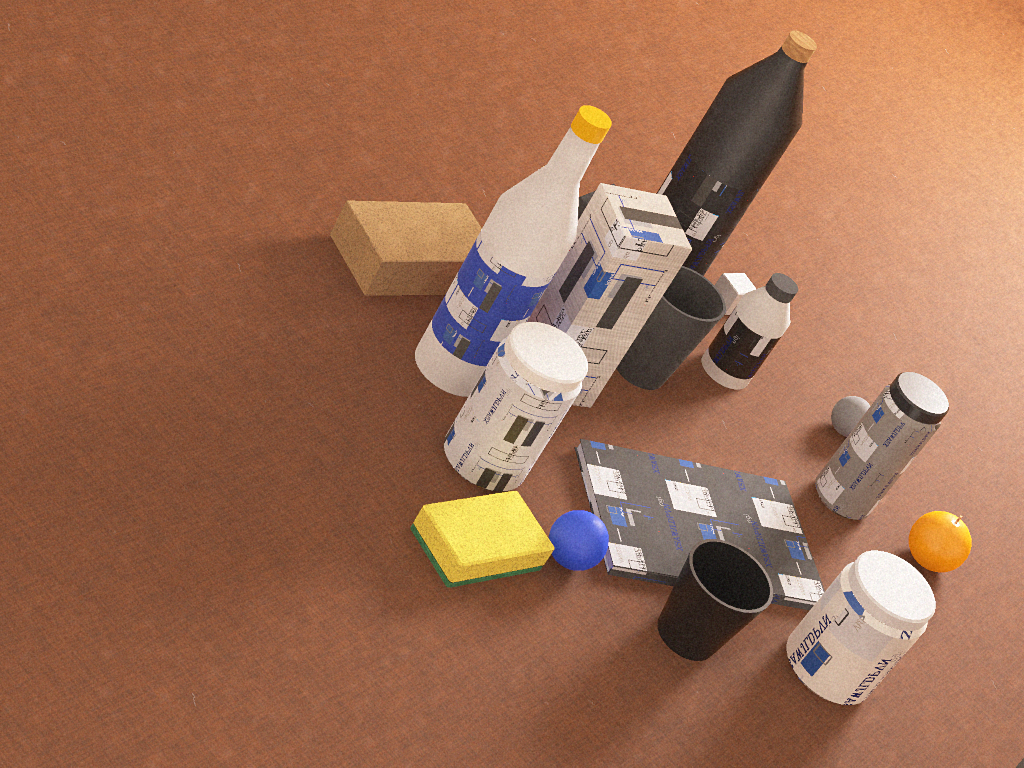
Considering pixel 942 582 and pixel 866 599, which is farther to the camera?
pixel 942 582

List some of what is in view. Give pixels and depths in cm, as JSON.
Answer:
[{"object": "sponge", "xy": [481, 538], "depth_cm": 164.0}, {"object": "jar", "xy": [516, 406], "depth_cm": 166.7}]

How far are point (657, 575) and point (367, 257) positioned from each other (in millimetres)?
405

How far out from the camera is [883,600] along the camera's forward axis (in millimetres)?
1665

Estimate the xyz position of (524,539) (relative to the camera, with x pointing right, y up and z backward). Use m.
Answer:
(0.010, -0.130, -1.662)

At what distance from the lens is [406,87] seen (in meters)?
2.16

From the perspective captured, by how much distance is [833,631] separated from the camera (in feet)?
5.55

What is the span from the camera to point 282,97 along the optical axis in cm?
203.9

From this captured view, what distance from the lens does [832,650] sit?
1.70 m

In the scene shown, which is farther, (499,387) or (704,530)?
(704,530)

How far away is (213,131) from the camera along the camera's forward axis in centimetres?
194.3

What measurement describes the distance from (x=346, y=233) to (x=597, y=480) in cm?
34.0

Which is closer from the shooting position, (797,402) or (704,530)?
(704,530)

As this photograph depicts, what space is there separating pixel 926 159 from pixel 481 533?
1.18 meters

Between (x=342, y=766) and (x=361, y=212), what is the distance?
61.5 cm

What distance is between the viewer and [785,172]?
94.21 inches

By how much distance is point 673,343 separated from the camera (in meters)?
1.90

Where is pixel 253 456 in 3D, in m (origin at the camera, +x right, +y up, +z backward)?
(-0.214, -0.060, -1.638)
